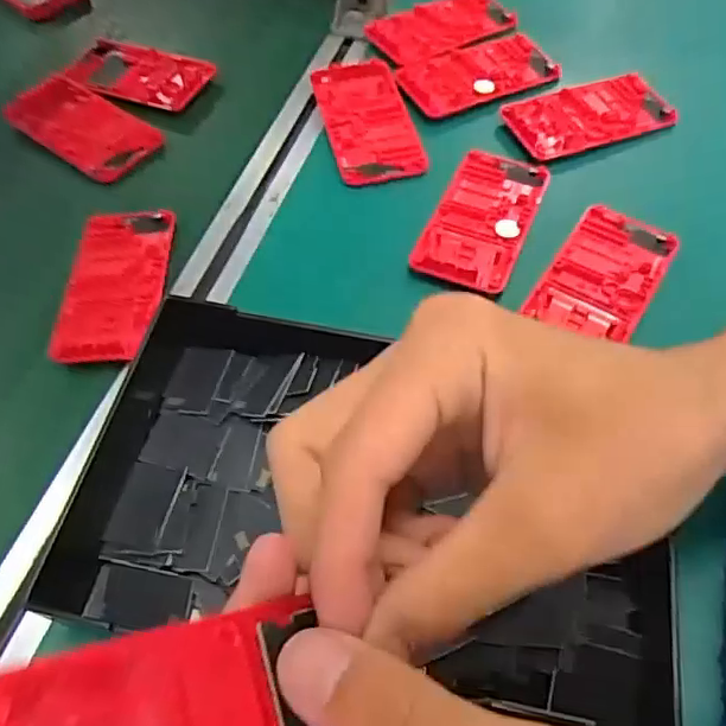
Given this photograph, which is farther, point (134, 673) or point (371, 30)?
point (371, 30)

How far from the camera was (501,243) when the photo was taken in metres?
0.427

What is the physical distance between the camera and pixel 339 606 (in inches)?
6.34

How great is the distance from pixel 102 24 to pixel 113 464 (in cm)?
46.0

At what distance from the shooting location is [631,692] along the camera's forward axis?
0.861 feet

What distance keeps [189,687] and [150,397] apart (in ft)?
0.771

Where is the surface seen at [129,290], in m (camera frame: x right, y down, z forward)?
(-0.145, -0.045, 0.416)

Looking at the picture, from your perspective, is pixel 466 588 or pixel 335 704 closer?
pixel 335 704

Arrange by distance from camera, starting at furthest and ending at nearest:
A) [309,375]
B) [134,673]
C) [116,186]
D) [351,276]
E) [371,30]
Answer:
[351,276]
[371,30]
[116,186]
[309,375]
[134,673]

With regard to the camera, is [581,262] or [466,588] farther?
[581,262]

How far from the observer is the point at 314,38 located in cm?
67.8

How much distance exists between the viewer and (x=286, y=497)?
189 millimetres

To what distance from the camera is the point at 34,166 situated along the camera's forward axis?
49.3cm

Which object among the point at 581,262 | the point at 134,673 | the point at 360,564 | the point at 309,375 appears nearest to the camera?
the point at 134,673

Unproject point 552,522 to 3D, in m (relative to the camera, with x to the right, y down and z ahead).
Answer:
(0.048, 0.040, 0.169)

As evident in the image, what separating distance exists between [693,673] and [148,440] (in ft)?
0.918

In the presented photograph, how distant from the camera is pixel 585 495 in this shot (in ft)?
0.555

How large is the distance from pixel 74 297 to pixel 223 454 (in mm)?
163

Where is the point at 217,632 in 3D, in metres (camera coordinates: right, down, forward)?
(-0.032, 0.059, 0.145)

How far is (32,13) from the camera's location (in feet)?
1.957

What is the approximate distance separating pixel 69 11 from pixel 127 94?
152mm

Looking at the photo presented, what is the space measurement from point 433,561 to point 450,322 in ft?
0.201

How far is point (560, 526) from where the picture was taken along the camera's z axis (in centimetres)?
16.9
